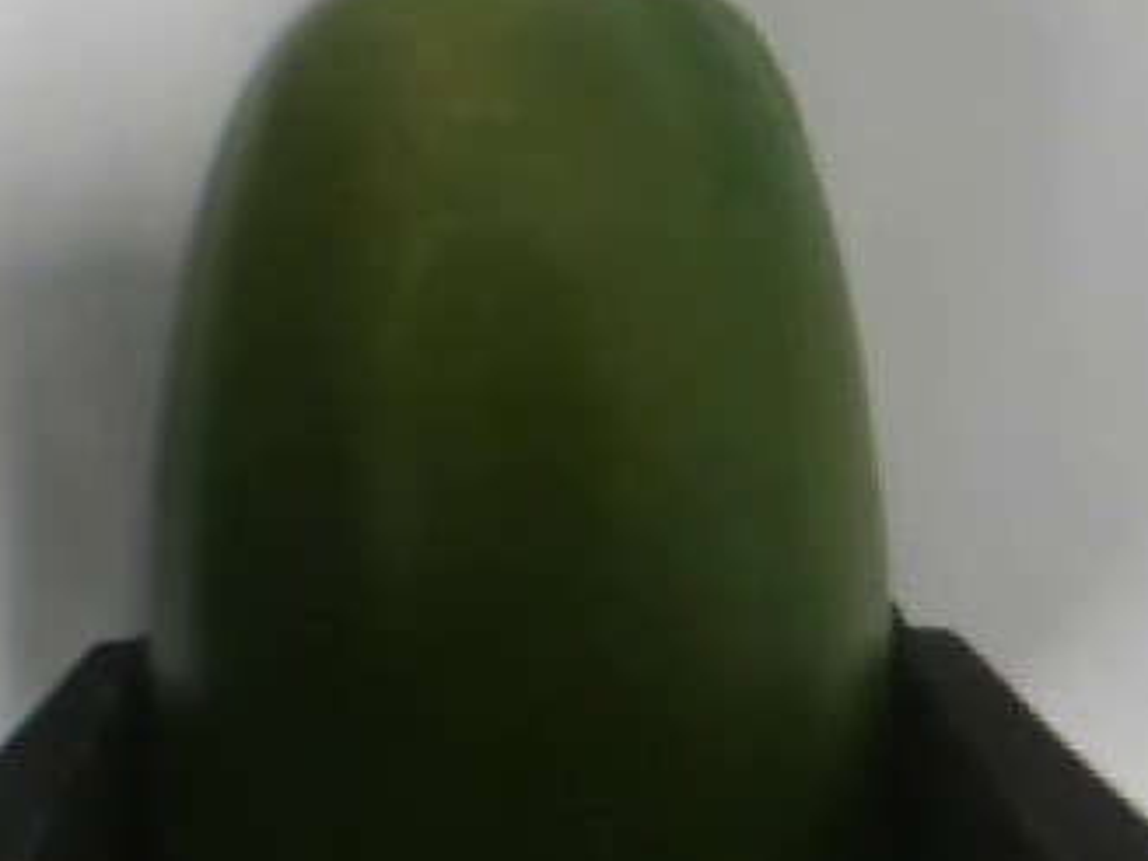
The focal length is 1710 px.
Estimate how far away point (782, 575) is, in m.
0.10
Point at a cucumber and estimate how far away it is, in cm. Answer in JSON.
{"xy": [516, 582], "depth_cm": 9.1}
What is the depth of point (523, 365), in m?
0.09
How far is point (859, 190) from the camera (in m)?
0.12
